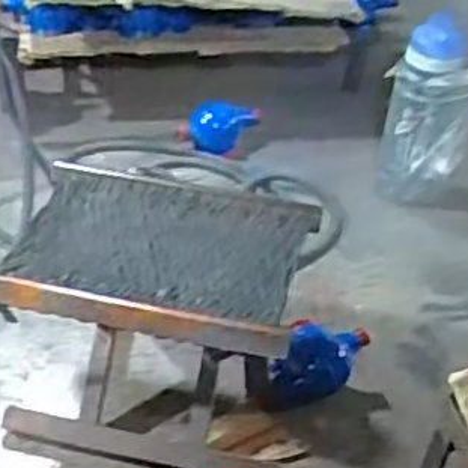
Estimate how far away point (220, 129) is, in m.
1.52
